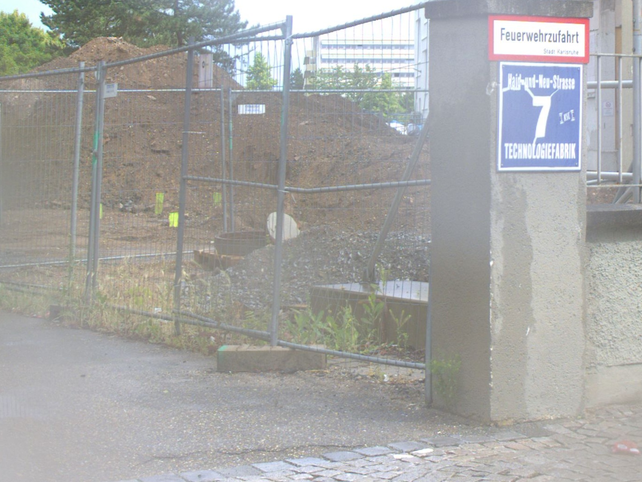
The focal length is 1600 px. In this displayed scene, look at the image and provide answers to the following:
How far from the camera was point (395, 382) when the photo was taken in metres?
8.53

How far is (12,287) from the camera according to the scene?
1354 centimetres

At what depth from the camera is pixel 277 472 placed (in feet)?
21.4

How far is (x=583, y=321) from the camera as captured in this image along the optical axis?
7494 millimetres

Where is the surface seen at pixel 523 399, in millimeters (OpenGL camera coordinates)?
(929, -722, -7335)

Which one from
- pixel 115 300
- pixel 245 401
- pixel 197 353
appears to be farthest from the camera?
pixel 115 300

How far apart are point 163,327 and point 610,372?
13.2 feet

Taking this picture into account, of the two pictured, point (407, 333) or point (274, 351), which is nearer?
point (274, 351)

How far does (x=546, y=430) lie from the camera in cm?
741

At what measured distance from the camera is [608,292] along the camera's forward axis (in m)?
7.71

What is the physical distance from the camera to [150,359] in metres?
9.70

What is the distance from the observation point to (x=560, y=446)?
7141mm

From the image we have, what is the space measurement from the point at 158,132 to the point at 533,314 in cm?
2423

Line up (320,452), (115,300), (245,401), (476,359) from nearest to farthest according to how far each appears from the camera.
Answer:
(320,452) → (476,359) → (245,401) → (115,300)

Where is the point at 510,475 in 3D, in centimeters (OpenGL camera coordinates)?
(77, -95, -653)

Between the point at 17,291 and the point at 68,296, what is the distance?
847 millimetres

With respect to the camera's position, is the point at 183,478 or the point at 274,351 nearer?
the point at 183,478

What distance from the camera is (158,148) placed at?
1210 inches

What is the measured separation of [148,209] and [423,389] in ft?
66.7

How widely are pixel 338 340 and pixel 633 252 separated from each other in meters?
2.70

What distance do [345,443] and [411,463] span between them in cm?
49

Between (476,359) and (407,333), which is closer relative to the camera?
(476,359)

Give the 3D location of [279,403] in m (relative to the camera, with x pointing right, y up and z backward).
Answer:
(-0.21, -0.82, -8.17)
